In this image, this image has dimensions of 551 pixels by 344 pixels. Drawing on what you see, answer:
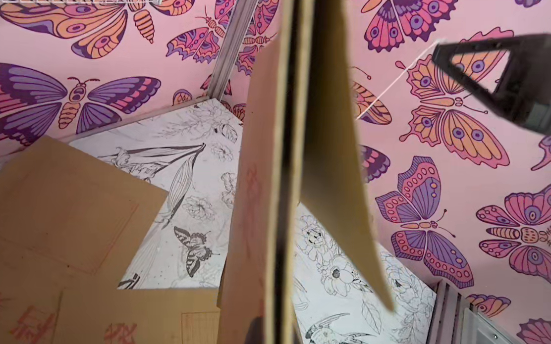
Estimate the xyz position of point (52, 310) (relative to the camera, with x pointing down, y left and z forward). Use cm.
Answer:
(16.0, 27.7, 42.6)

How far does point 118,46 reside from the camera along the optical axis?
0.60 m

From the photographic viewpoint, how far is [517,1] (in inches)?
21.41

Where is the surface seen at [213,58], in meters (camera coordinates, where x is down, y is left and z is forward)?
(-0.280, 0.163, 0.854)

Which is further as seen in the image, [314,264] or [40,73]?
[314,264]

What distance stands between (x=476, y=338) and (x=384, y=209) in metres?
0.30

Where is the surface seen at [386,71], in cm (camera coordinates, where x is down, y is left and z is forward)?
(-20.1, -23.3, 69.2)

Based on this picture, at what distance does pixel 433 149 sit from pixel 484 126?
0.10m

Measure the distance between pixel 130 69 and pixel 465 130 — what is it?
26.49 inches

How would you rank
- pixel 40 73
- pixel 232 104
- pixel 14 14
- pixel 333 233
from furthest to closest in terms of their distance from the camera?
pixel 232 104, pixel 40 73, pixel 14 14, pixel 333 233

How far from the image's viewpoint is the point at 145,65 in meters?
0.68

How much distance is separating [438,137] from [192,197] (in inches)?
20.02

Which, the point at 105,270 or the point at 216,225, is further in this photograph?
the point at 216,225

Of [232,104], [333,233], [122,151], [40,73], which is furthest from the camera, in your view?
[232,104]

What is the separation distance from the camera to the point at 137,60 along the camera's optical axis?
657 mm

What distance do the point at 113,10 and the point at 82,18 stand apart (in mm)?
54

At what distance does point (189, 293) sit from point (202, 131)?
15.03 inches

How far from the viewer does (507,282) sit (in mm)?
718

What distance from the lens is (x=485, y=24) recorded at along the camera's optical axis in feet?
1.89

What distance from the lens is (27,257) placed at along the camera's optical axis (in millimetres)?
451

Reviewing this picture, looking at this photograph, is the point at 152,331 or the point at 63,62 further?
the point at 63,62

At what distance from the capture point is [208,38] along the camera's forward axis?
79.2cm

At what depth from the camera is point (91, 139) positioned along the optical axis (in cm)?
63.1
